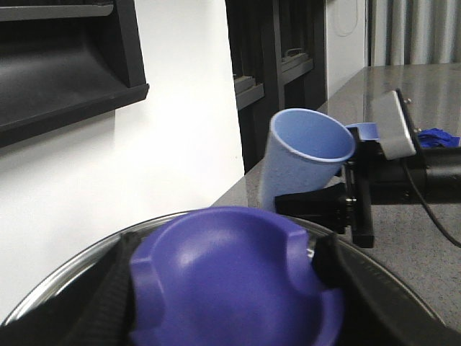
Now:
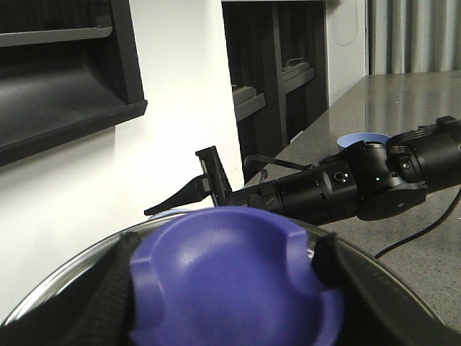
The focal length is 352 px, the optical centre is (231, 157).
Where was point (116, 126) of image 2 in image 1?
[116, 110]
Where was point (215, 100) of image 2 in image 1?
[217, 87]
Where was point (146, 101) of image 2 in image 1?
[148, 85]
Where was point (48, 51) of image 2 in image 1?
[46, 29]
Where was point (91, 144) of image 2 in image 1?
[90, 129]
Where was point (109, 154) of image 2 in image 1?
[110, 140]
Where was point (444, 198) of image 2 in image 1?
hidden
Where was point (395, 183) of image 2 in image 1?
moved
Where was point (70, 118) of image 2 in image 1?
[69, 100]
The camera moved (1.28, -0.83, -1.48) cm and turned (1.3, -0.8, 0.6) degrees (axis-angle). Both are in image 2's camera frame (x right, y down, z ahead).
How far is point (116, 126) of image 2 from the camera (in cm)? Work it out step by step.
In image 1: (116, 110)
Lens distortion: small
With the camera's turn undone = (116, 110) rotated by (-1.3, 0.8, -0.6) degrees = (121, 119)
Parallax in y = 119 - 126 = -7 px, too small to triangulate
Depth by eye ≈ 56.8 cm
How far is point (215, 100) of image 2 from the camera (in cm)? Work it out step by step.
In image 1: (217, 87)
Lens distortion: small
With the camera's turn undone = (217, 87) rotated by (-1.3, 0.8, -0.6) degrees = (221, 95)
Parallax in x = 221 - 215 = 6 px, too small to triangulate
Depth by eye ≈ 81.2 cm
